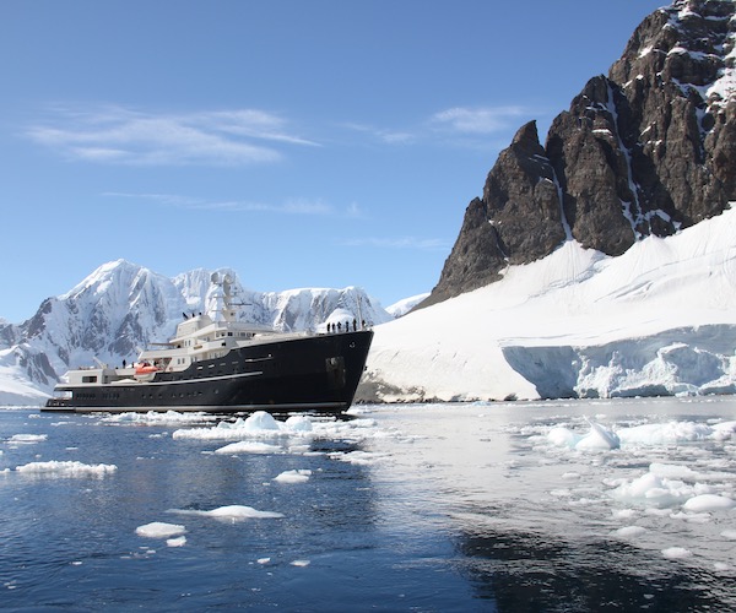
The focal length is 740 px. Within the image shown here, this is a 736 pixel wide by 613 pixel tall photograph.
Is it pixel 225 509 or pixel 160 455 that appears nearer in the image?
pixel 225 509

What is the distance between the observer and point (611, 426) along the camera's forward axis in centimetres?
3356

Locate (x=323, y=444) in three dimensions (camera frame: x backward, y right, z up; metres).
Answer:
(-28.48, -1.72, -5.30)

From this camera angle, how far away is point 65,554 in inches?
449

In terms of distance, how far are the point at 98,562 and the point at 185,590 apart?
7.37ft

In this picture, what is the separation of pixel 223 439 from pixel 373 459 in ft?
34.4

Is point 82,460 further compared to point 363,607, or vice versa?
point 82,460

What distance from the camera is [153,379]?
61812 mm

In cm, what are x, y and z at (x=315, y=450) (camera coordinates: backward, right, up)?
(-2622, -184, -510)

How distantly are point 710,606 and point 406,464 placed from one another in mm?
13594

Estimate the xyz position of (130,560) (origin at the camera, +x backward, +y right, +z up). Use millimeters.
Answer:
(-10875, -3484, -3736)

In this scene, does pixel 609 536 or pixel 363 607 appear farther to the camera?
pixel 609 536

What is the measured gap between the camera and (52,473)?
20969mm

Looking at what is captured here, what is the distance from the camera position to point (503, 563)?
406 inches

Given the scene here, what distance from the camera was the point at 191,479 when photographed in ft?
62.6

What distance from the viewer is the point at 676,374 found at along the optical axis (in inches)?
2943

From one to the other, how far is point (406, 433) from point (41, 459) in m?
15.7

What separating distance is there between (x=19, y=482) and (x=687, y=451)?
18.7 m

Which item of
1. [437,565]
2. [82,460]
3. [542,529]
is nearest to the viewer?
[437,565]

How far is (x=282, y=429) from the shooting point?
34688 mm

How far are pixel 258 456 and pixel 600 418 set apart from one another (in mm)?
23408

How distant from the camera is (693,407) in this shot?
1933 inches

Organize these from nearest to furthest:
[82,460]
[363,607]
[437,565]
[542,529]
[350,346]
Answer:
1. [363,607]
2. [437,565]
3. [542,529]
4. [82,460]
5. [350,346]
